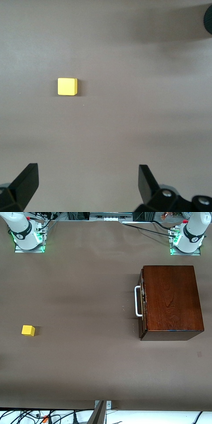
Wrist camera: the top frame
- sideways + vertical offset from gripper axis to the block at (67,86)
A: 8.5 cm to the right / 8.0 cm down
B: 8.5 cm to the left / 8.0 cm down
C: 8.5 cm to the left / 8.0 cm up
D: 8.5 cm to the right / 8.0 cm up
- C
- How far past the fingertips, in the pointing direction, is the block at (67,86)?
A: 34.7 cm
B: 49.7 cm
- A
